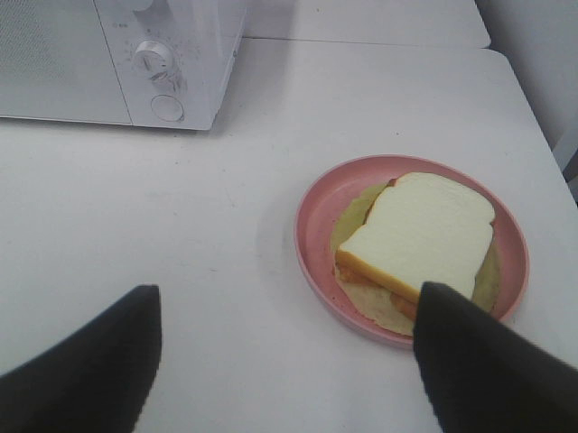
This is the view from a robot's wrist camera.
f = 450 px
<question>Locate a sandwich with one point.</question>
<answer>420,234</answer>
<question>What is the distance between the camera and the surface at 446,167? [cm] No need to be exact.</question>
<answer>47 centimetres</answer>
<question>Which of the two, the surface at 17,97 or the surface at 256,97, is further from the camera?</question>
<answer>the surface at 256,97</answer>
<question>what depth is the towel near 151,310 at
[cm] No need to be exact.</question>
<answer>I don't see any towel in this image.</answer>
